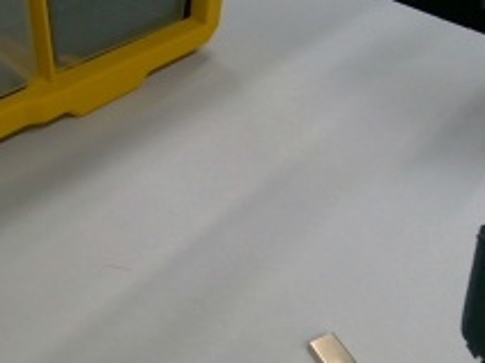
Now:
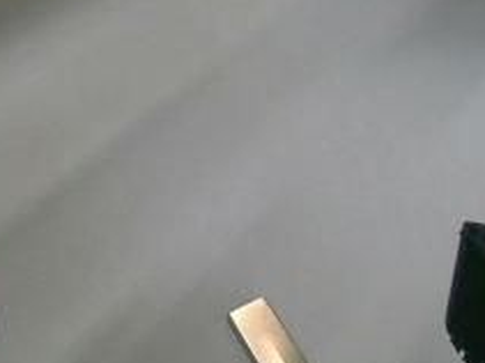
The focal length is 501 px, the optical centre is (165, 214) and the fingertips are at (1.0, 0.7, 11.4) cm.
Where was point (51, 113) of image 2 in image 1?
[166, 203]
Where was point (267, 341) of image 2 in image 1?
[338, 361]
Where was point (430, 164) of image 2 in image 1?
[445, 245]
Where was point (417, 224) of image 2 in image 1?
[438, 287]
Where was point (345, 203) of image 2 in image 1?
[385, 271]
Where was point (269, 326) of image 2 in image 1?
[338, 352]
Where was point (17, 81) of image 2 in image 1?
[139, 180]
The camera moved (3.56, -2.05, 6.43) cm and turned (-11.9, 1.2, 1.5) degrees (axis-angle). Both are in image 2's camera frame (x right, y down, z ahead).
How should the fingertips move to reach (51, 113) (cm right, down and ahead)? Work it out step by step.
In image 1: (166, 203)
Lens distortion: small
Without the rotation = (166, 203) rotated by (11.9, -1.2, -1.5) degrees = (154, 97)
Shift in x = 154 - 51 = 103 px
Pixels from centre = 154 - 165 = -11 px
Depth = (focal length × move right - pixels from centre × move ahead) / shift = (501 × 3.56 - (-11) × 6.43) / 103 = (1783.56 - (-70.73)) / 103 = 1854.29 / 103 = 18.0 cm
Right of the camera = (x - centre x) × depth / focal length = (51 - 165) × 18.0 / 501 = -4.1 cm
Down from the camera = (y - centre y) × depth / focal length = (113 - 214) × 18.0 / 501 = -3.6 cm
Offset = (right, down, depth) - fingertips = (-4.1, -3.6, 18.0) - (1.0, 0.7, 11.4) = (-5.1, -4.3, 6.6) cm
If I closed now, would that point be between the fingertips? no
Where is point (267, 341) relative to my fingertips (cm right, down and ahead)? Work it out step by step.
In image 1: (338, 361)
Lens distortion: small
Without the rotation = (338, 361) rotated by (11.9, -1.2, -1.5) degrees = (323, 248)
Shift in y = 248 - 341 = -93 px
Pixels from centre = 248 - 214 = 34 px
Depth = (focal length × move down - pixels from centre × move ahead) / shift = (501 × (-2.05) - 34 × 6.43) / (-93) = (-1027.05 - 218.62) / (-93) = -1245.67 / (-93) = 13.4 cm
Right of the camera = (x - centre x) × depth / focal length = (267 - 165) × 13.4 / 501 = 2.7 cm
Down from the camera = (y - centre y) × depth / focal length = (341 - 214) × 13.4 / 501 = 3.4 cm
Offset = (right, down, depth) - fingertips = (2.7, 3.4, 13.4) - (1.0, 0.7, 11.4) = (1.7, 2.7, 2.0) cm
If I closed now, would that point be between the fingertips? no
